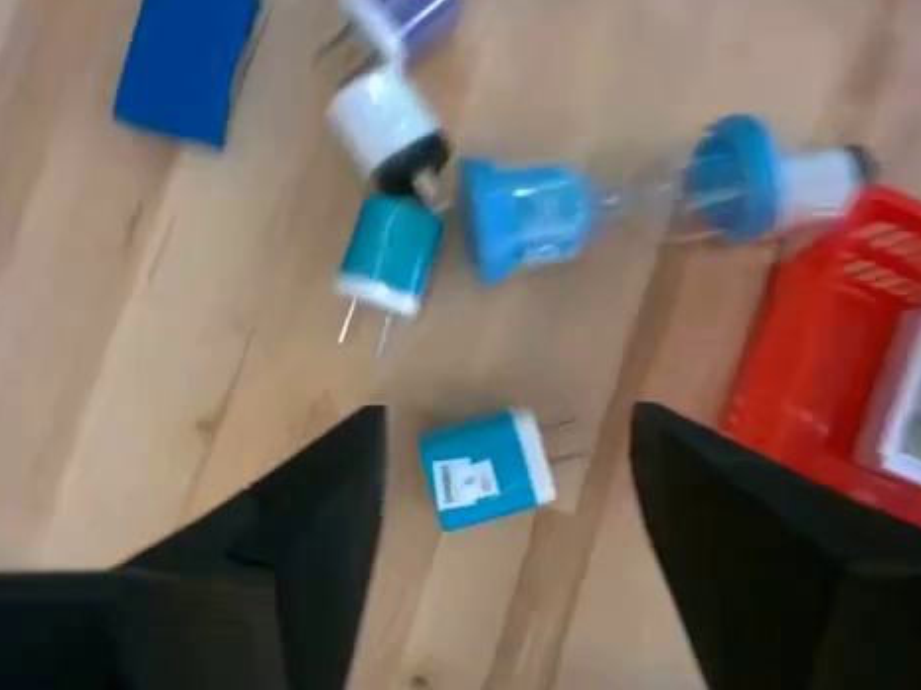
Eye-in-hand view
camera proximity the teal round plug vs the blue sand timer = teal round plug
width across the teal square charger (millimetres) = 38
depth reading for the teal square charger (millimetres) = 204
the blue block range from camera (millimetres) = 217
